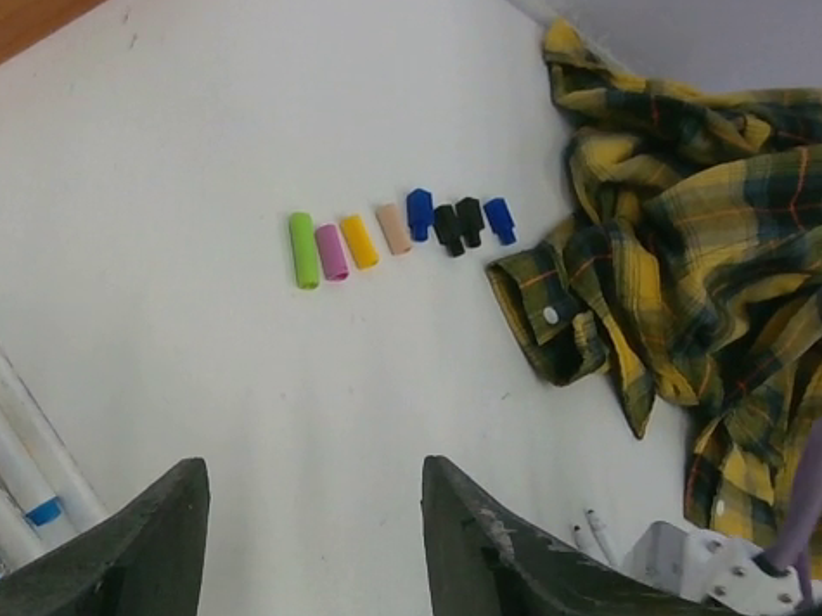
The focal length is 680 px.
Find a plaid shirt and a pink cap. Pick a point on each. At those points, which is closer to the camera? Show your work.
Plaid shirt: at (703, 274), depth ~ 45.1 cm
Pink cap: at (331, 248), depth ~ 37.3 cm
Compare the depths: 37.3 < 45.1
Closer: pink cap
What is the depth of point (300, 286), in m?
0.36
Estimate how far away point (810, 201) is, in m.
0.47
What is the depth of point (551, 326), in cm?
45.9
